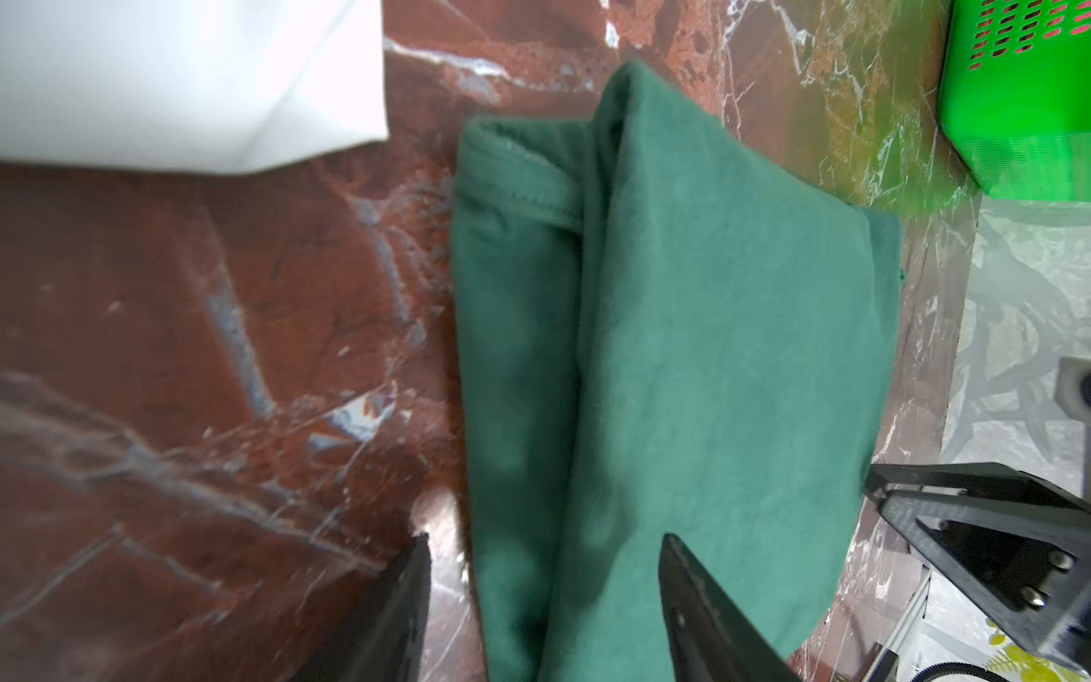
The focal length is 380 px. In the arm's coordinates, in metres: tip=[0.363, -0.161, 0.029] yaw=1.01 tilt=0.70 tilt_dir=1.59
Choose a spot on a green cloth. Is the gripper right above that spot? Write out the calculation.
Green cloth: at (676, 294)
Spot straight below the gripper: (517, 539)
Offset right in the picture ≈ 0.040 m
Offset up in the picture ≈ 0.062 m
Picture right, in the arm's axes = (cos(yaw), sin(yaw)) = (cos(1.01), sin(1.01)) = (0.532, 0.847)
Picture up, in the arm's axes = (-sin(yaw), cos(yaw)) = (-0.847, 0.532)
Move = offset right × picture right + offset up × picture up = 0.040 × (0.532, 0.847) + 0.062 × (-0.847, 0.532) = (-0.031, 0.067) m
Target = tip + move = (0.363, -0.161) + (-0.031, 0.067) = (0.332, -0.094) m
Distance to move = √((-0.031)² + 0.067²) = 0.074 m
Lined up (within 0.02 m)? 0.074 ≥ 0.02, so no
